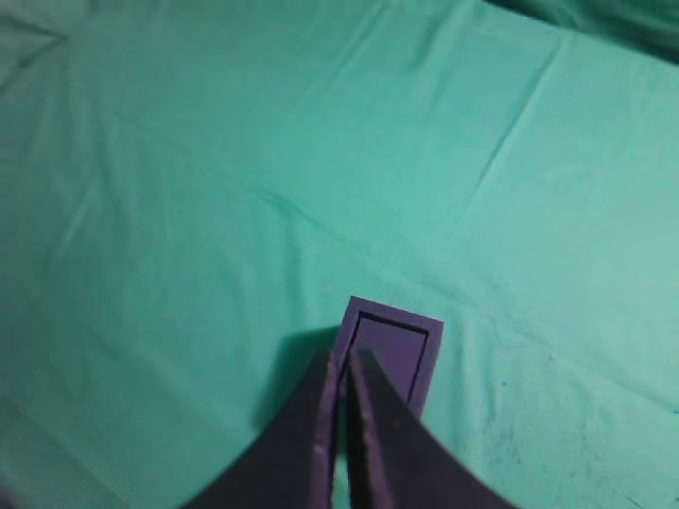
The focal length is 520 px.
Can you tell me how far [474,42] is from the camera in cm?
64.6

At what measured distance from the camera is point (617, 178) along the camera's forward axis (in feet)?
1.776

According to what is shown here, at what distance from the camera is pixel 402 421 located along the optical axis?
84 mm

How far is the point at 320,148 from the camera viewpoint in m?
0.610

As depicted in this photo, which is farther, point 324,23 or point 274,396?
point 324,23

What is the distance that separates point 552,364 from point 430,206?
195 mm

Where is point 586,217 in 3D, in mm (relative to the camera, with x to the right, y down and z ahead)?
(246, -18, 528)

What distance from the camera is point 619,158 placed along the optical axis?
55.1cm

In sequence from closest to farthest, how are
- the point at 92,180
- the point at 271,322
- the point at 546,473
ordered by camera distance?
the point at 546,473 < the point at 271,322 < the point at 92,180

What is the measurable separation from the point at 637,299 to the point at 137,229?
524 millimetres

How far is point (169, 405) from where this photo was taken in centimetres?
50.2

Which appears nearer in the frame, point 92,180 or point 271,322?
point 271,322

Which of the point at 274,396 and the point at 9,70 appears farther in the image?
the point at 9,70

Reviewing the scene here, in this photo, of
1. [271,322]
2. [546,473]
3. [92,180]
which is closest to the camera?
[546,473]

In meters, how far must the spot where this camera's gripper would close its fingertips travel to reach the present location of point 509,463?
0.387

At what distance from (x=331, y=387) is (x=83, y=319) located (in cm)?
54.1

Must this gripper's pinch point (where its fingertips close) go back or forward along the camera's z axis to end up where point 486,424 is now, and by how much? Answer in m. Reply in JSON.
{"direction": "forward", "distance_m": 0.335}

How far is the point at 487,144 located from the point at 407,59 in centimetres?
15.8

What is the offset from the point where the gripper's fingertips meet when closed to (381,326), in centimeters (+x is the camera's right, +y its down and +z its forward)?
(3.4, 5.0, 30.8)

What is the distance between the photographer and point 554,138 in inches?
22.50

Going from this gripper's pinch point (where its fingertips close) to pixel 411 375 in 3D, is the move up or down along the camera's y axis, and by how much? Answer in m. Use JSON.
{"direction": "down", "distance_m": 0.085}

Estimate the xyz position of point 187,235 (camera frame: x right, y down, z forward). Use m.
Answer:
(-0.173, 0.001, 0.585)

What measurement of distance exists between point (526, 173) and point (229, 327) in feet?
1.152

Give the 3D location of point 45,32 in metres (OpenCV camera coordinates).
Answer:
(-0.427, -0.292, 0.754)

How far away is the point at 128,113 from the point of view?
683mm

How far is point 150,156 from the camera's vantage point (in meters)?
0.646

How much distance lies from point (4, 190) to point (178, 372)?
0.351 metres
